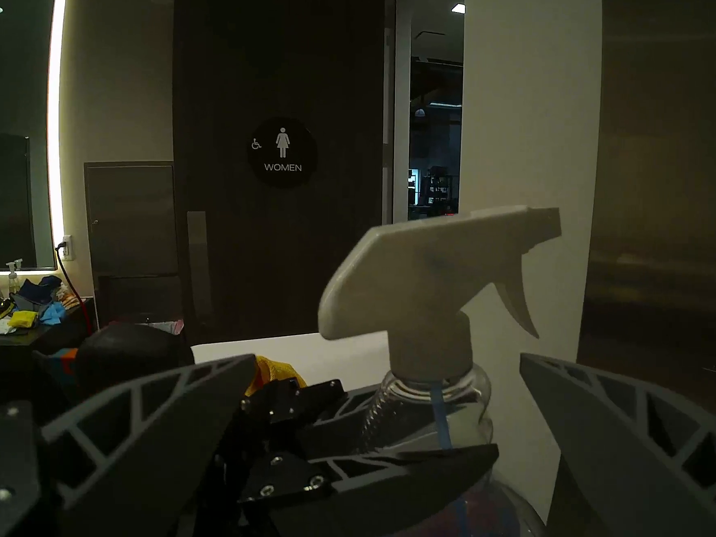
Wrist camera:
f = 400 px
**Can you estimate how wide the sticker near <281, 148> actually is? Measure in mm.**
302mm

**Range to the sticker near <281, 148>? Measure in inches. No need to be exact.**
67in

